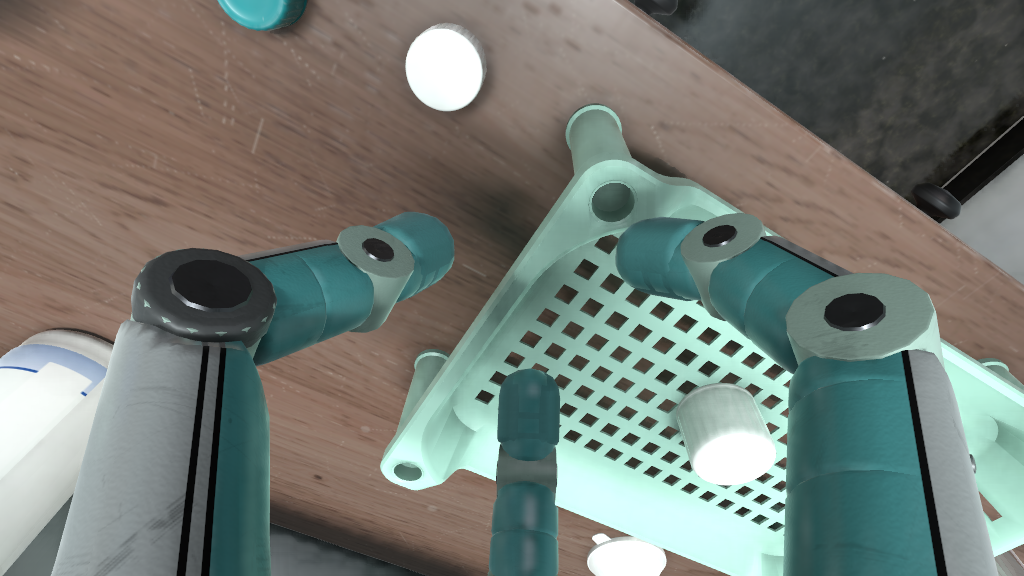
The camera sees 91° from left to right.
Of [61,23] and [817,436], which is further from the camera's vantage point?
[61,23]

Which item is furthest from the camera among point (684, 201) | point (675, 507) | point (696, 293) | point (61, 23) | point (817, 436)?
point (675, 507)

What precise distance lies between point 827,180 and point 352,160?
0.681 ft

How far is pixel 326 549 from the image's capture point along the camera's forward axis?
0.41m

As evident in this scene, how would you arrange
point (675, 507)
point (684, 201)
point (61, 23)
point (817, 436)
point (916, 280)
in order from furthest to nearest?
point (675, 507)
point (916, 280)
point (61, 23)
point (684, 201)
point (817, 436)

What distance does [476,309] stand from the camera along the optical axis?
26.8 centimetres

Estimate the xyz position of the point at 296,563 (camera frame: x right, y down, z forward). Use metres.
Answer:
(-0.167, 0.213, 0.393)

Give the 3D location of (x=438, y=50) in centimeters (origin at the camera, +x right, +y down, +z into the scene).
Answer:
(-2.7, -8.6, 18.4)

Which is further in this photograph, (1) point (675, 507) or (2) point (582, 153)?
(1) point (675, 507)

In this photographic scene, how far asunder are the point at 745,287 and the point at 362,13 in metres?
0.18

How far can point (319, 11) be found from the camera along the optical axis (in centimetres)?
19.4

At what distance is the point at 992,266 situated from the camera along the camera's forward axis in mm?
240

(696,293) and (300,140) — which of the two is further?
(300,140)

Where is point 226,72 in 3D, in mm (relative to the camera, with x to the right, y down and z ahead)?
(-116, -88, 208)

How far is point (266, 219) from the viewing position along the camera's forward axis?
24.4 centimetres

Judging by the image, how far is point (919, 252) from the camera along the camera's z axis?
9.33 inches

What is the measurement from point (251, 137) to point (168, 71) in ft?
0.12

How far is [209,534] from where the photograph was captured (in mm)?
51

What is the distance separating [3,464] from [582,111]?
0.30 metres

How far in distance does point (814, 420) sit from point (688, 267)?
0.151 ft

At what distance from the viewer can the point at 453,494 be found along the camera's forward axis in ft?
1.18

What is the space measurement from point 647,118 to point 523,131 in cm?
5.1

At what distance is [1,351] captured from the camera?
0.30 meters
